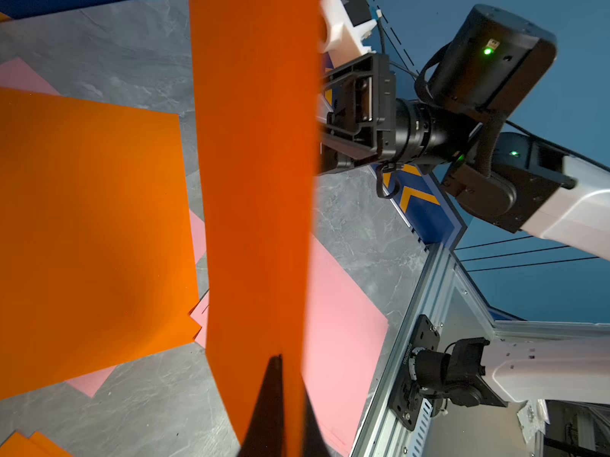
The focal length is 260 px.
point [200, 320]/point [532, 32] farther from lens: point [200, 320]
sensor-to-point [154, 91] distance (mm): 350
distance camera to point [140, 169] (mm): 316
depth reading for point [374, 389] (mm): 462
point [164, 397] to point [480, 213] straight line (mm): 374
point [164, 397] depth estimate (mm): 279
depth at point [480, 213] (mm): 252
